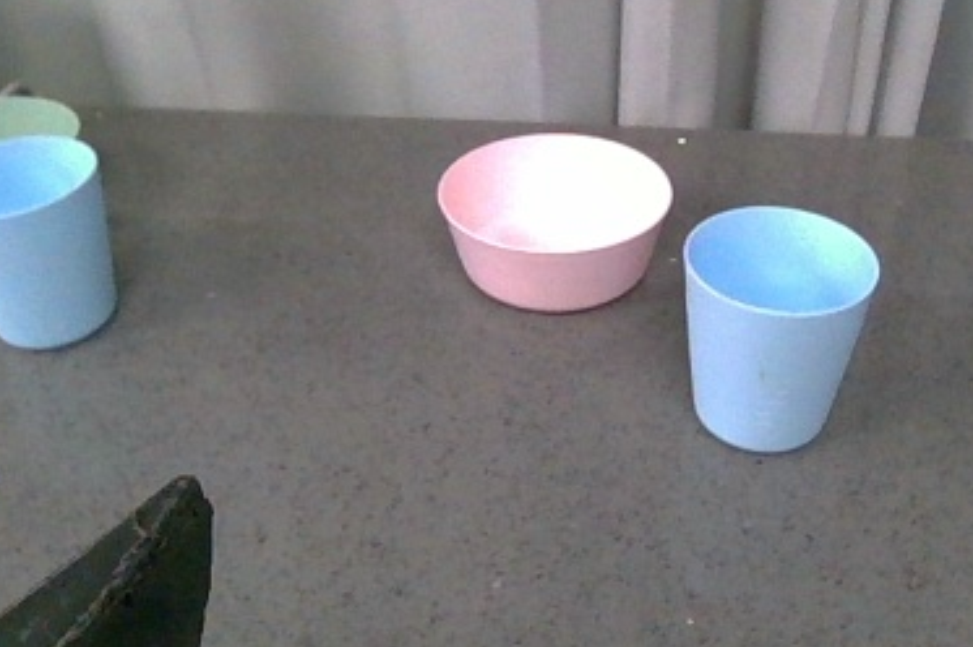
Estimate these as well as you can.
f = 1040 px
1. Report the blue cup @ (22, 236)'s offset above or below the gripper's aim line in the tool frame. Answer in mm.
down 149 mm
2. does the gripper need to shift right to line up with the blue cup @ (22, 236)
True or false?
false
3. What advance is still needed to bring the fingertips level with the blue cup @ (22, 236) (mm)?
330 mm
